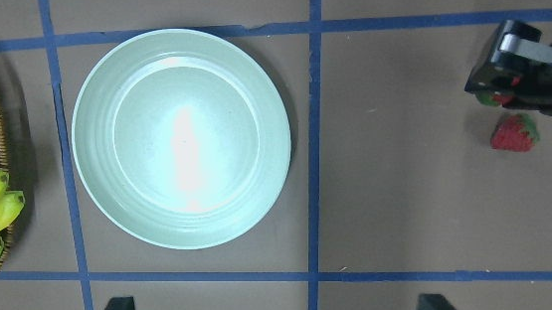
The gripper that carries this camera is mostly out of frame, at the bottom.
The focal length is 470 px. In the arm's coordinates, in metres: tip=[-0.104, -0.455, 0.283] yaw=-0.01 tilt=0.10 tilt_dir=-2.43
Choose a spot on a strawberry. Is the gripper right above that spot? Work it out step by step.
Strawberry: pixel (515, 134)
Spot straight below the gripper: (282, 157)
Gap right in the picture ≈ 0.194 m
Gap up in the picture ≈ 0.019 m
Picture right, in the arm's axes = (cos(yaw), sin(yaw)) = (cos(-0.01), sin(-0.01)) = (1.000, -0.010)
Picture up, in the arm's axes = (-sin(yaw), cos(yaw)) = (0.010, 1.000)
Move = gap right × picture right + gap up × picture up = 0.194 × (1.000, -0.010) + 0.019 × (0.010, 1.000) = (0.194, 0.017) m
New position = tip + move = (-0.104, -0.455) + (0.194, 0.017) = (0.090, -0.438) m
Distance to move = √(0.194² + 0.017²) = 0.195 m
Lined up (within 0.02 m)? 0.195 ≥ 0.02, so no
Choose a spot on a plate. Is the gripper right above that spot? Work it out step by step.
Plate: pixel (181, 138)
Spot straight below the gripper: (282, 157)
Gap right in the picture ≈ -0.093 m
Gap up in the picture ≈ 0.014 m
Picture right, in the arm's axes = (cos(yaw), sin(yaw)) = (cos(-0.01), sin(-0.01)) = (1.000, -0.010)
Picture up, in the arm's axes = (-sin(yaw), cos(yaw)) = (0.010, 1.000)
Move = gap right × picture right + gap up × picture up = -0.093 × (1.000, -0.010) + 0.014 × (0.010, 1.000) = (-0.093, 0.015) m
New position = tip + move = (-0.104, -0.455) + (-0.093, 0.015) = (-0.197, -0.440) m
Distance to move = √((-0.093)² + 0.015²) = 0.094 m
Lined up (within 0.02 m)? 0.094 ≥ 0.02, so no
